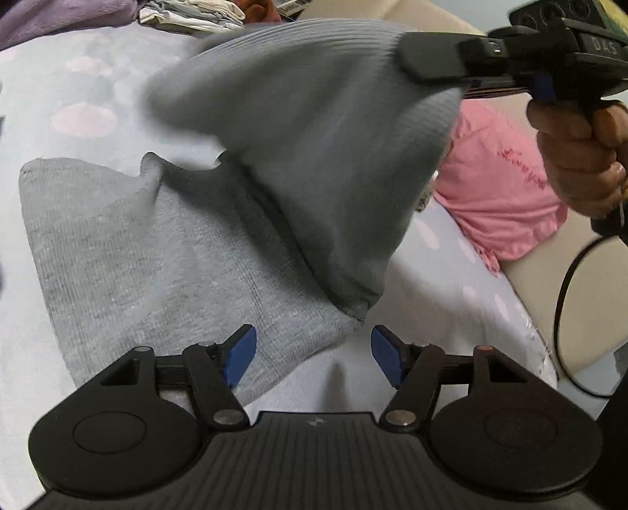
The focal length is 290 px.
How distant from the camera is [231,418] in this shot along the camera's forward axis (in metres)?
0.06

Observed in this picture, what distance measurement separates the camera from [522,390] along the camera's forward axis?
0.06 metres

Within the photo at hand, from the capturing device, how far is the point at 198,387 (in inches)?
2.79

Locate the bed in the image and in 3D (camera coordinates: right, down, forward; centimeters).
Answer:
(98, 79), at (-25.7, -21.7, 21.9)

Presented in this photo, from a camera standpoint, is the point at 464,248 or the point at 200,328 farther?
the point at 464,248

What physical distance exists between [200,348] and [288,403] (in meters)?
0.08

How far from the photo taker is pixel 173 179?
20.0 cm

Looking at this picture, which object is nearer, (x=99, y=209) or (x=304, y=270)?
(x=99, y=209)

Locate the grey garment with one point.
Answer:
(334, 157)

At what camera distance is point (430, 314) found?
32.7 cm

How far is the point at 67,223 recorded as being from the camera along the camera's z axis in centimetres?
12.5

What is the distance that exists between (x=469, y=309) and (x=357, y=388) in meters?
0.30

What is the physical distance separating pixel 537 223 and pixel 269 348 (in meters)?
0.70

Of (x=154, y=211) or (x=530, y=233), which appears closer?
(x=154, y=211)

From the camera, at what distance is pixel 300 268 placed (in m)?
0.22

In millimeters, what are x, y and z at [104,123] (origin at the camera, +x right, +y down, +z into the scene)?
(-195, -128, 193)

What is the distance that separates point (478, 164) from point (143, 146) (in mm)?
705

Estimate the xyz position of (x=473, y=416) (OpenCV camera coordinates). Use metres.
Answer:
(0.037, 0.036, 0.056)

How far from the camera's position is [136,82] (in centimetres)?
25.9
